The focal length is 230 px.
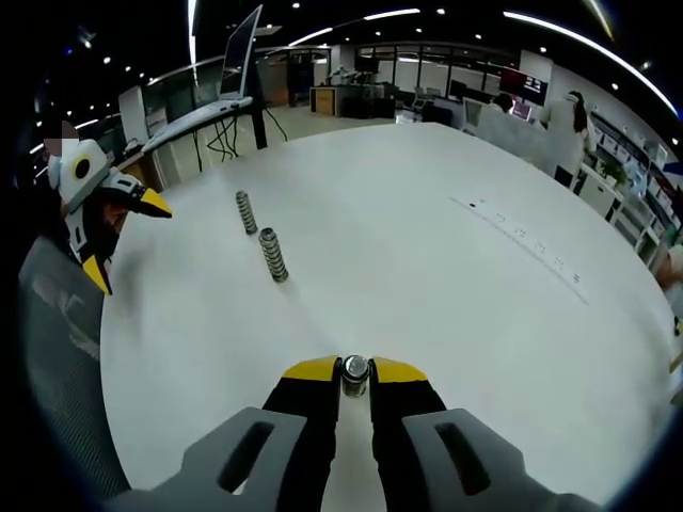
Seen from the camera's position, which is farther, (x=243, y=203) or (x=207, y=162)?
(x=207, y=162)

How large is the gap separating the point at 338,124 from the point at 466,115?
254.4 centimetres

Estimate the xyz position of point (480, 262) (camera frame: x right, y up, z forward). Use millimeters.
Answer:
(155, -2, 238)

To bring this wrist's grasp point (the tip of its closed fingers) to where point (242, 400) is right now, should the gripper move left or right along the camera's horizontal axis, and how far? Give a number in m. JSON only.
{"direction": "left", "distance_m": 0.087}

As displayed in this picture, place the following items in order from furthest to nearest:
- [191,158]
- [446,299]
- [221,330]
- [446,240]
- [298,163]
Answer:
[191,158] > [298,163] > [446,240] > [446,299] > [221,330]

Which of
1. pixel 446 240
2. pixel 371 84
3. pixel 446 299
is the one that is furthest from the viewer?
pixel 371 84

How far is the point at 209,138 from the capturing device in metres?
3.311

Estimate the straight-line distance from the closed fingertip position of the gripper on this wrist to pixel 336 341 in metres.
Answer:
0.052

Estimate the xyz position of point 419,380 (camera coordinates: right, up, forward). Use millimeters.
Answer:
(28, -49, 81)

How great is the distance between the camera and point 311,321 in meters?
0.188

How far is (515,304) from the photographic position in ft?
0.640

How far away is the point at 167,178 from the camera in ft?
4.968

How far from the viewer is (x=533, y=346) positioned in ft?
0.523

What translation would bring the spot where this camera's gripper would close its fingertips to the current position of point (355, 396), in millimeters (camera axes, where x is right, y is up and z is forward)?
(0, -34, 15)

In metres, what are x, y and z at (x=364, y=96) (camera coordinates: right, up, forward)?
(0.301, 3.614, 4.007)

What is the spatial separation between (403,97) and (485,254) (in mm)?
6035

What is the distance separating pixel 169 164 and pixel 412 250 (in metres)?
2.517

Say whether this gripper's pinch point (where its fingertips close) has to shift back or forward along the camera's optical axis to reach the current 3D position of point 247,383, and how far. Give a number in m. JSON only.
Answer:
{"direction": "forward", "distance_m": 0.020}

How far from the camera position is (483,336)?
0.570ft

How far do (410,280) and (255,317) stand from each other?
0.502 ft

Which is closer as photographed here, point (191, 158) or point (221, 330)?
point (221, 330)

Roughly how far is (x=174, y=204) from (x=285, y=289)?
34.9cm

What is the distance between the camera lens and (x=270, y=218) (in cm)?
29.3

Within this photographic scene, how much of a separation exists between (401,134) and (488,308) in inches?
24.00

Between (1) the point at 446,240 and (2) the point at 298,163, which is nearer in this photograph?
(1) the point at 446,240

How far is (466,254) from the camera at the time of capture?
24.8cm

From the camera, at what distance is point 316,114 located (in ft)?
14.460
